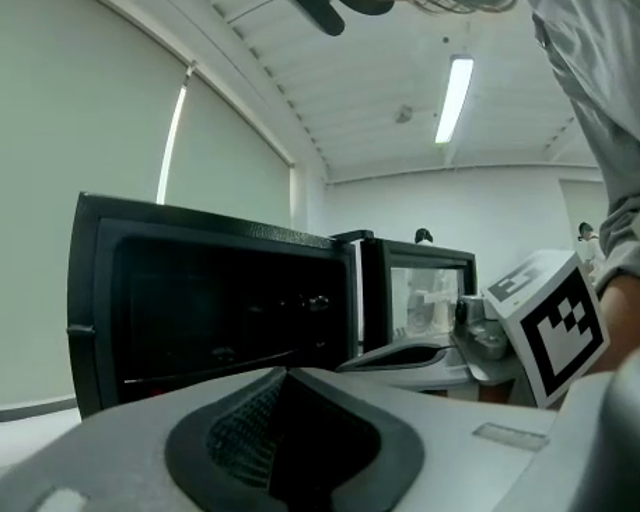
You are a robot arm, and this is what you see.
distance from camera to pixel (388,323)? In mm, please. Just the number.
326

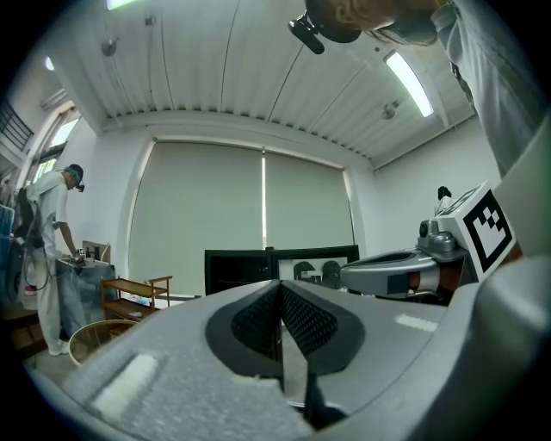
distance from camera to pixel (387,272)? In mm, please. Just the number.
94

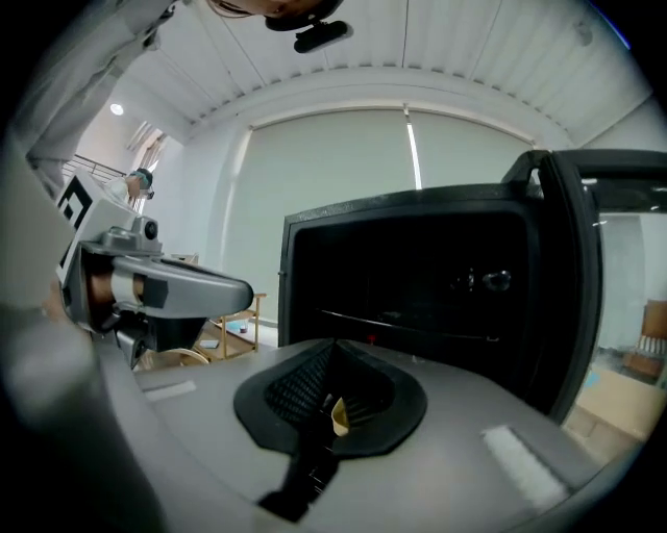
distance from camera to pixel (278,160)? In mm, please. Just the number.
1339

